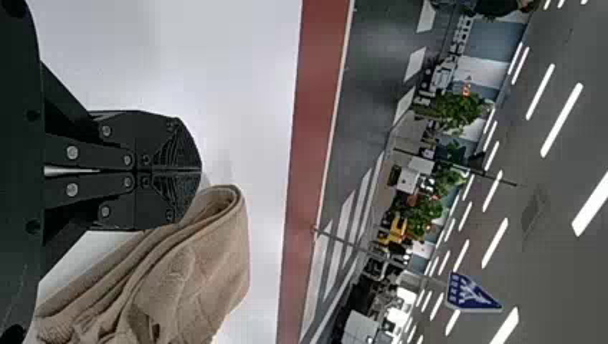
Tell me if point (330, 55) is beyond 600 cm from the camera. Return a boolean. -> False
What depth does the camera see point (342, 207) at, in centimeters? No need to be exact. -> Point (342, 207) sits about 467 cm away.
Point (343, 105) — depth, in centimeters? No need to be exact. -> The camera is 334 cm from point (343, 105).
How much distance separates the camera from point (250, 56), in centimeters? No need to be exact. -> Roughly 35 cm.
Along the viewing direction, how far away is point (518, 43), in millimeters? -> I'd estimate 12170 mm.
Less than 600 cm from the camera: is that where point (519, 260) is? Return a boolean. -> True
